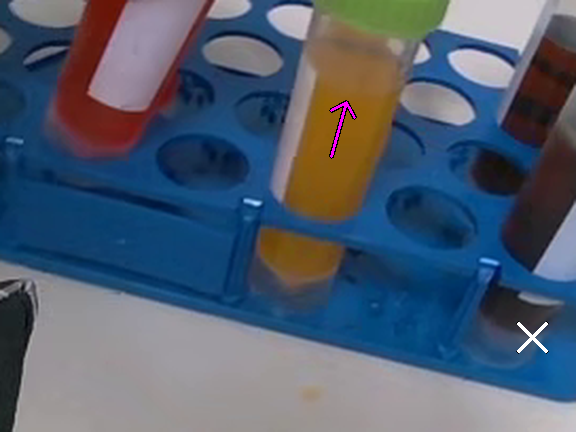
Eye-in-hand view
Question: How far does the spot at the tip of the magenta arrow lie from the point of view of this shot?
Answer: about 8.1 in

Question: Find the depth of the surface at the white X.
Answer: about 10.0 in

